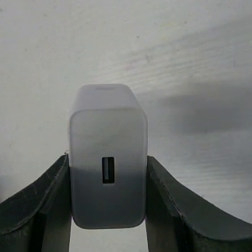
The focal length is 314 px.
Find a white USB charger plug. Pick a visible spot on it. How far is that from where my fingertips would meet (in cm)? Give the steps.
Where the fingertips would meet: pixel (109, 163), depth ≈ 14.9 cm
White USB charger plug: pixel (107, 160), depth ≈ 12.4 cm
Ahead = object depth - fingertip depth = 12.4 - 14.9 = -2.5 cm
Right of the fingertips ≈ 0.0 cm
Down from the fingertips ≈ -0.4 cm
Total distance = sqrt(ahead^2 + right^2 + down^2) = sqrt((-2.5)^2 + 0.0^2 + (-0.4)^2) = 2.5 cm
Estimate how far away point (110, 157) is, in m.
0.124
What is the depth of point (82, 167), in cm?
12.4
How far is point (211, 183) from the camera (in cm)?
19.9
